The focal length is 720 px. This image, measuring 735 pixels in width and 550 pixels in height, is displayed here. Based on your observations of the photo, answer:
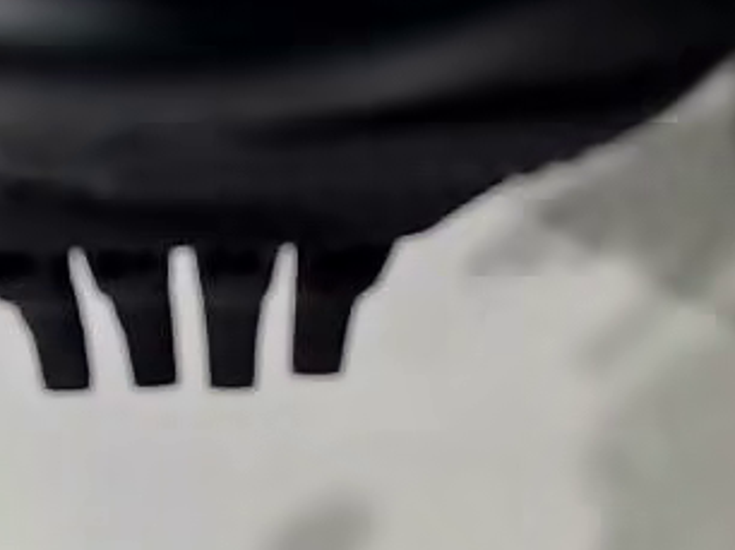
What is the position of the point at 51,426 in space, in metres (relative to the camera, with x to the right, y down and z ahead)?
(-0.167, 0.078, 0.357)

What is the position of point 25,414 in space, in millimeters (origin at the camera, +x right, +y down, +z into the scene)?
(-179, 71, 353)

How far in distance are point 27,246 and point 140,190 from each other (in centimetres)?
2.0

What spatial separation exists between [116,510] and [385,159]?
0.352 meters

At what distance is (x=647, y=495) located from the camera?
20.04 inches

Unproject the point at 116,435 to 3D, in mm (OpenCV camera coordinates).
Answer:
(-135, 85, 371)

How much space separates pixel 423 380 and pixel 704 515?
222mm

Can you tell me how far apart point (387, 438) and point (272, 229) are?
37.8cm

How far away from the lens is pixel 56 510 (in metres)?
0.346

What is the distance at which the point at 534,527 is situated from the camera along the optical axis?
468 mm

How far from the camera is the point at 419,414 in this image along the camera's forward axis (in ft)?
1.492

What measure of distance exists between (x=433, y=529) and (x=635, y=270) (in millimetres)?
235

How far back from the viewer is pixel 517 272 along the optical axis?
513 millimetres

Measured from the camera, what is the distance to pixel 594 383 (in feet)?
1.690

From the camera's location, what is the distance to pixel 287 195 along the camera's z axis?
70 mm

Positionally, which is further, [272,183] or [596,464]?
[596,464]

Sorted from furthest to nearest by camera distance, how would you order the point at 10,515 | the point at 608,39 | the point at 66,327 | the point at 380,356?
the point at 380,356 → the point at 10,515 → the point at 66,327 → the point at 608,39

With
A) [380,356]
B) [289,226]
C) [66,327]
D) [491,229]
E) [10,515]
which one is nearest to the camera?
[289,226]

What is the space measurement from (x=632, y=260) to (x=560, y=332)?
0.264ft

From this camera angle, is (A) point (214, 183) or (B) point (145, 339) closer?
(A) point (214, 183)

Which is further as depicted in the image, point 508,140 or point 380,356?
point 380,356

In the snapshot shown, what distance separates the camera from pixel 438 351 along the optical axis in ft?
1.548

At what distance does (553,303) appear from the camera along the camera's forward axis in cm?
51.8
